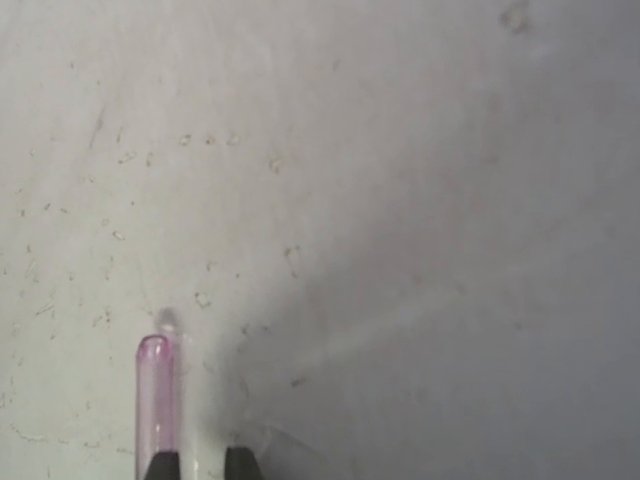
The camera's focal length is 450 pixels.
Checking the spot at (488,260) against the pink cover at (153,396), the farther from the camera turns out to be the pink cover at (153,396).
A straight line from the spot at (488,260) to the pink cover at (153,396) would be 7.3 cm long.
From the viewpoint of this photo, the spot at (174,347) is 10.5 cm away.
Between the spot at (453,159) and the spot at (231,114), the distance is 4.2 cm.
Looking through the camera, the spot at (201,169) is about 9.6 cm away.
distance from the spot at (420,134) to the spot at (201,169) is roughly 4.5 cm
